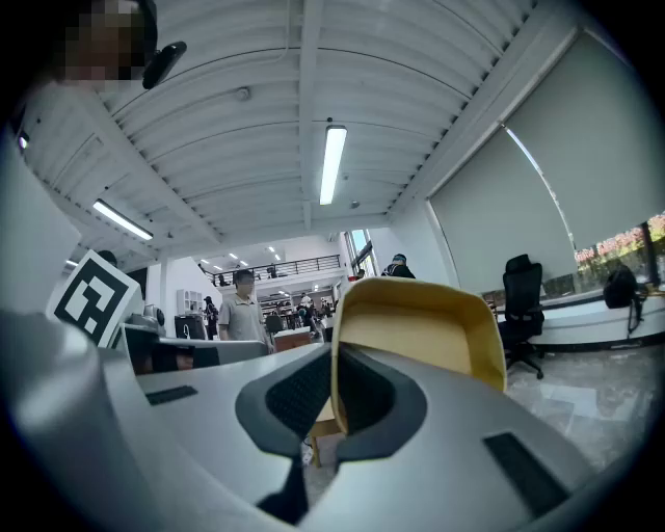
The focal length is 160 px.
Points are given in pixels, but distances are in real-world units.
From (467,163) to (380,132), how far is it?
4.381 ft

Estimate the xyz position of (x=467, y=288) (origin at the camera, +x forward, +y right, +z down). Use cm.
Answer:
(201.8, 208.1, 36.6)

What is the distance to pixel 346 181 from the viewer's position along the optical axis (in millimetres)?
2338

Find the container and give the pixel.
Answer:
(426,334)

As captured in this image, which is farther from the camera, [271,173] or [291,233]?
[291,233]

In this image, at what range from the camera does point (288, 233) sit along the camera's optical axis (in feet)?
10.59

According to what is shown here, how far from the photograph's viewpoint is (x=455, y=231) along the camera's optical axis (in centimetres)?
209.4

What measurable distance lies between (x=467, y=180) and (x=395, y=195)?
1.44 m

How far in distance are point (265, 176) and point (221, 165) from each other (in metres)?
0.58

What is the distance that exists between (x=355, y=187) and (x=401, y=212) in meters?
1.22

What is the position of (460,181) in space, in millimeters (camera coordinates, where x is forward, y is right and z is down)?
(1787, 1874, -1242)

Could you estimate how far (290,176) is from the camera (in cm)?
200.1

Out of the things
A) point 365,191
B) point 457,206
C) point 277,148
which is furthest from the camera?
point 365,191

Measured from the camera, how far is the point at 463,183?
174.7 cm

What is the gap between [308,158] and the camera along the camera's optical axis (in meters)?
1.71

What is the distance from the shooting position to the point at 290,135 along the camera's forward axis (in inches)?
55.36

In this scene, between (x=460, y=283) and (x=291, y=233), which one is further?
(x=291, y=233)

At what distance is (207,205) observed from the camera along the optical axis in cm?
200.6
